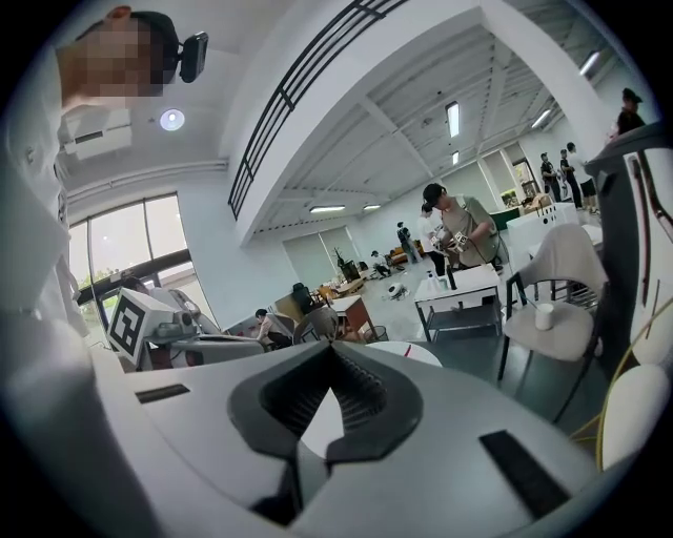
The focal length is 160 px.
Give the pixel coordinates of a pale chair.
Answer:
(557, 337)

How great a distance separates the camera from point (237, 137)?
103.17 inches

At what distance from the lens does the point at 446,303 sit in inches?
43.47

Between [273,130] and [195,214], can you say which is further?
[195,214]

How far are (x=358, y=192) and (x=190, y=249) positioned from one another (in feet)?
14.95

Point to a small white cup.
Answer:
(544, 316)

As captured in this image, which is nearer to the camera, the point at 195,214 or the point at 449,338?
the point at 449,338

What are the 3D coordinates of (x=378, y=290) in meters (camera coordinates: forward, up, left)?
(4.148, -0.722, -1.166)

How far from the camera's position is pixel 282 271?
4273 mm

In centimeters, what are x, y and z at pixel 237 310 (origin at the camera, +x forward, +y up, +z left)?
(331.0, -110.7, 231.7)

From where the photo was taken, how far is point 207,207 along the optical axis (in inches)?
127.73

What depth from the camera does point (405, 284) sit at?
3.75 meters

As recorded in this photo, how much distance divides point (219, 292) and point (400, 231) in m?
5.46

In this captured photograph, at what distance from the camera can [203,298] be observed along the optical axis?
3072 mm

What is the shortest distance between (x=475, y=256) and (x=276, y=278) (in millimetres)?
4147

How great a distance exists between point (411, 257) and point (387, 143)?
12.919 ft

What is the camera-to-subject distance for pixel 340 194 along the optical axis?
3814 millimetres

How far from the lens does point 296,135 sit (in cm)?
143.9

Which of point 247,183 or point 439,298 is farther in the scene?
point 247,183
